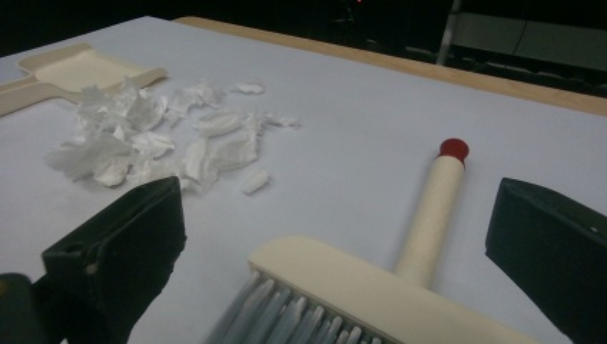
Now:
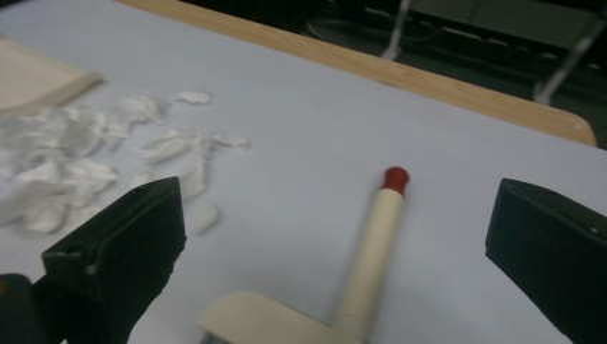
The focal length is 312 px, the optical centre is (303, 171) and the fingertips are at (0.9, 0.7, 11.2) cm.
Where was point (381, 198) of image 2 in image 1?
[439, 164]
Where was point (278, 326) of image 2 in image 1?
[334, 265]
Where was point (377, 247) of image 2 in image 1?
[438, 205]
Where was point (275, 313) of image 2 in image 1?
[330, 253]
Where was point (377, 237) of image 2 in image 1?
[437, 196]
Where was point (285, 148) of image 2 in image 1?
[335, 127]
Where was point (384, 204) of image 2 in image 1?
[443, 168]
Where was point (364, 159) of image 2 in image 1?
[418, 137]
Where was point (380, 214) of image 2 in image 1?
[439, 176]
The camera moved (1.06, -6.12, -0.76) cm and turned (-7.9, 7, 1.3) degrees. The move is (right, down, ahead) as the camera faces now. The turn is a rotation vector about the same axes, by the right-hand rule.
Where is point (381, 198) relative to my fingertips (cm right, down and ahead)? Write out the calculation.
Same point in image 1: (439, 164)
Lens distortion: small
Without the rotation = (439, 164) rotated by (7.9, -7, -1.3) degrees = (396, 119)
Disparity in y = 119 − 198 = -79 px
Pixels from centre = 119 − 171 = -52 px
Depth = (focal length × move down − pixels from centre × move ahead) / disparity = (312 × (-6.12) − (-52) × (-0.76)) / (-79) = (-1909.44 − 39.52) / (-79) = -1948.96 / (-79) = 24.7 cm
Right of the camera = (x − centre x) × depth / focal length = (381 − 303) × 24.7 / 312 = 6.2 cm
Down from the camera = (y − centre y) × depth / focal length = (198 − 171) × 24.7 / 312 = 2.1 cm
From the fingertips = (right, down, depth) − fingertips = (6.2, 2.1, 24.7) − (0.9, 0.7, 11.2) = (5.3, 1.4, 13.5) cm
Would the fingertips close on that exact spot? no
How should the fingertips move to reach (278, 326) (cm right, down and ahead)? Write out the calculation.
Same point in image 1: (334, 265)
Lens distortion: small
Without the rotation = (334, 265) rotated by (7.9, -7, -1.3) degrees = (297, 219)
Disparity in y = 219 − 326 = -107 px
Pixels from centre = 219 − 171 = 48 px
Depth = (focal length × move down − pixels from centre × move ahead) / disparity = (312 × (-6.12) − 48 × (-0.76)) / (-107) = (-1909.44 − (-36.48)) / (-107) = -1872.96 / (-107) = 17.5 cm
Right of the camera = (x − centre x) × depth / focal length = (278 − 303) × 17.5 / 312 = -1.4 cm
Down from the camera = (y − centre y) × depth / focal length = (326 − 171) × 17.5 / 312 = 8.7 cm
From the fingertips = (right, down, depth) − fingertips = (-1.4, 8.7, 17.5) − (0.9, 0.7, 11.2) = (-2.3, 8.0, 6.3) cm
Would the fingertips close on that exact spot? no
